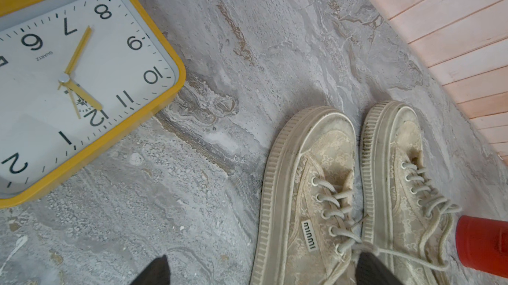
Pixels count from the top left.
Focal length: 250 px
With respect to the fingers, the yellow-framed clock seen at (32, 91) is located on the left.
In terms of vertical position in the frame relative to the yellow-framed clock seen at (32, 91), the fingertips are further down.
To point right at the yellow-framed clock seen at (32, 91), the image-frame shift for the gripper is up.
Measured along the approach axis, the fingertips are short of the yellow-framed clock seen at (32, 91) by 89 mm.
